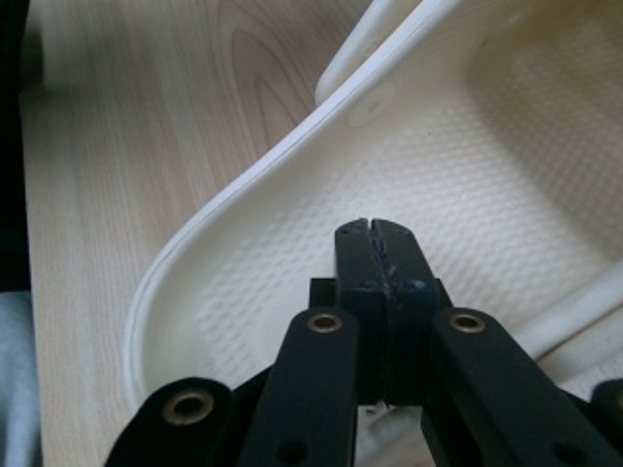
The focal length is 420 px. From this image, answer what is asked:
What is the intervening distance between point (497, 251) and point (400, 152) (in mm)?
53

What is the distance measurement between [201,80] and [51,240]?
10.0cm

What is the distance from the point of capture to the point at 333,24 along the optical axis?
19.9 centimetres

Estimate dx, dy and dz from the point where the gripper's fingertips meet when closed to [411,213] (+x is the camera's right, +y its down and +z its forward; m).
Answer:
(0.021, -0.014, 0.040)

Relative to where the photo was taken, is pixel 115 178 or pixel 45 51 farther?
pixel 45 51

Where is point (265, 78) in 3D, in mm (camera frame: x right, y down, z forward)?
(-21, -72, 197)

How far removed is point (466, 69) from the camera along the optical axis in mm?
168

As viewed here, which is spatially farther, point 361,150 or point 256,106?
point 256,106

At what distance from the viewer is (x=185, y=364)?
0.146m

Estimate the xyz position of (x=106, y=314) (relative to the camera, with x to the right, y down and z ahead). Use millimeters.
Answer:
(-81, 32, 171)

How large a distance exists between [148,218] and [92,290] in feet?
0.120

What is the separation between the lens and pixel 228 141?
189mm

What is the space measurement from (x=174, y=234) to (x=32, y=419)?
95 millimetres

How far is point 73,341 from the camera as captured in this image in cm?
17.1

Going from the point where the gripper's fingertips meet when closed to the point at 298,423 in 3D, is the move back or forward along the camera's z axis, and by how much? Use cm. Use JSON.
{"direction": "back", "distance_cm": 6.0}

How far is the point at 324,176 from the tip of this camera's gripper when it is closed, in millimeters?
63

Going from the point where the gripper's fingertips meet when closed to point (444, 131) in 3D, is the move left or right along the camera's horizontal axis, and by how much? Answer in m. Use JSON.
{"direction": "right", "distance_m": 0.036}

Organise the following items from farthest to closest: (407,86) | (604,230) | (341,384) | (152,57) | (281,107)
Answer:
(152,57) > (281,107) > (407,86) > (604,230) > (341,384)

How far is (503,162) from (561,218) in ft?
0.093

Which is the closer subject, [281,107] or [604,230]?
[604,230]

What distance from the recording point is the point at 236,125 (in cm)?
19.1

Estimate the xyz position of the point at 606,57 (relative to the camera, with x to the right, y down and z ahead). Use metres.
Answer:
(0.112, -0.067, 0.154)

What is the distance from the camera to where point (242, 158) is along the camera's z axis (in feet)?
0.599

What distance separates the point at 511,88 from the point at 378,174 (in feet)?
0.203

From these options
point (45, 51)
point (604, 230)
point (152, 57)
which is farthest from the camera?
point (45, 51)

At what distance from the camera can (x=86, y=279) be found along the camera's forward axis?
0.593 feet

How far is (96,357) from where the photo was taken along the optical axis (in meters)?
0.165
